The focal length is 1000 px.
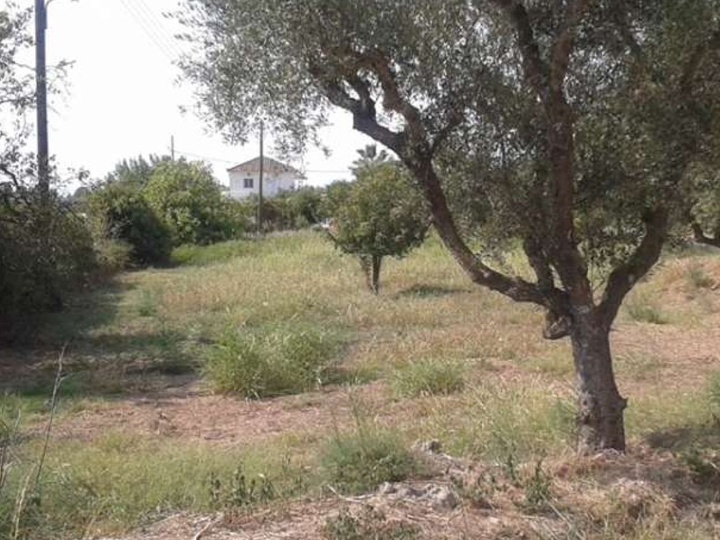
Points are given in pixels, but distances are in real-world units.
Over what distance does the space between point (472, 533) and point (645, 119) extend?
10.6 ft

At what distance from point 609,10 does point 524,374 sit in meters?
7.10

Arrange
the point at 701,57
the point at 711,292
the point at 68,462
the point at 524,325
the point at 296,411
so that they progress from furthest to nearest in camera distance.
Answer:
the point at 711,292
the point at 524,325
the point at 296,411
the point at 68,462
the point at 701,57

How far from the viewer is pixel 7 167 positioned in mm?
18151

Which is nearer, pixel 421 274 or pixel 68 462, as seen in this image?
pixel 68 462

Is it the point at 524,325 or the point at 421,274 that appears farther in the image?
the point at 421,274

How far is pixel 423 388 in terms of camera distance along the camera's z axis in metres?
11.9

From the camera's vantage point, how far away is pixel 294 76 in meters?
6.98

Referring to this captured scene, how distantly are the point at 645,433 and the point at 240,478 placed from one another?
406 cm

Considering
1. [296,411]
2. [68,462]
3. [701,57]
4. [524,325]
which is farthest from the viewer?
[524,325]

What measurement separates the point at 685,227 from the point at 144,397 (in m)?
7.22

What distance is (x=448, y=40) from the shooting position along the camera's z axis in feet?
22.4

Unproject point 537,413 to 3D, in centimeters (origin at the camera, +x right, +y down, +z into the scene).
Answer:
(167, 135, 935)

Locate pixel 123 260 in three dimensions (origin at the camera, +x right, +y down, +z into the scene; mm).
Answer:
(-7991, -338, 34228)

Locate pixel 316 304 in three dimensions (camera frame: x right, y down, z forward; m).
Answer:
(-0.93, 0.74, 21.67)

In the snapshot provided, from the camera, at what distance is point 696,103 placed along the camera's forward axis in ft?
23.6

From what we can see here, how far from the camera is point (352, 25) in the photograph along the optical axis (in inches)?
257

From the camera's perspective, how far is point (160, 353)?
1670cm

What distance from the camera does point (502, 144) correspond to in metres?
7.38

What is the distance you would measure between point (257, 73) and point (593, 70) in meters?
2.47

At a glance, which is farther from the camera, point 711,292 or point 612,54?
point 711,292

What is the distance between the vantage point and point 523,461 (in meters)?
7.42

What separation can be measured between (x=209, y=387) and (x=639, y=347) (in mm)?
7024
